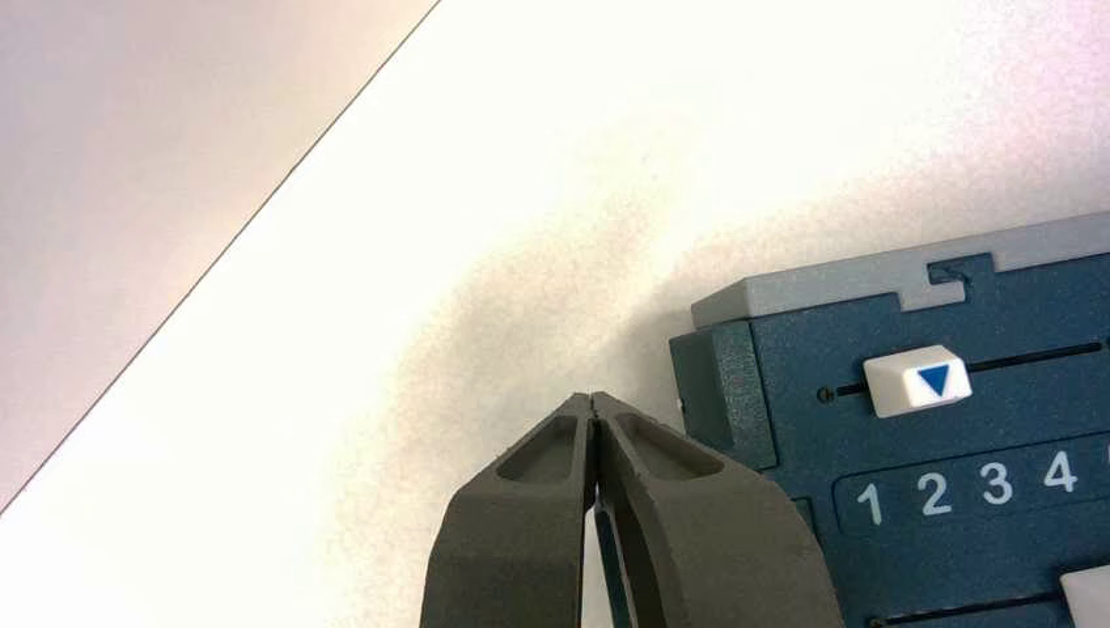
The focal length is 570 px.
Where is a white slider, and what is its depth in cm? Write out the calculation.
Position in the image: (918, 381)
Edge pixels: (910, 349), (923, 408)
Size in the image = √((923 − 910)² + (408 − 349)²) = 60 px
Actual size ≈ 1.5 cm
Distance from the camera = focal length × actual size ÷ size in the image = 570 × 1.5 ÷ 60 = 14.2 cm
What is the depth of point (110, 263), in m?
0.25
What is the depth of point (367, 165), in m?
0.25
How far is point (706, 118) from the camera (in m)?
0.25
